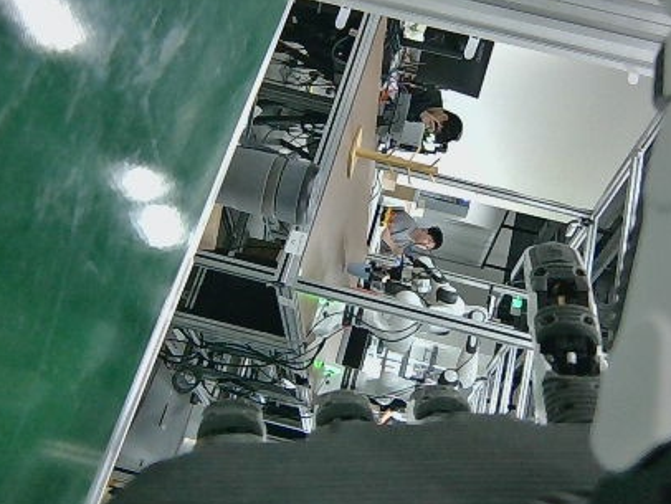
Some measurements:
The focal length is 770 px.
### Tell me the distance from the viewpoint to point (575,17).
a. 1104 millimetres b. 570 millimetres
b. 570 millimetres

### Which one is deeper in the image, point (164,205) or point (101,230)?
a. point (101,230) b. point (164,205)
b. point (164,205)

### What is the depth value of point (22,215)?
a. 168 millimetres b. 87 millimetres c. 626 millimetres d. 324 millimetres
a. 168 millimetres

### Report the depth value at point (164,95).
a. 39 millimetres b. 235 millimetres c. 130 millimetres d. 71 millimetres
b. 235 millimetres

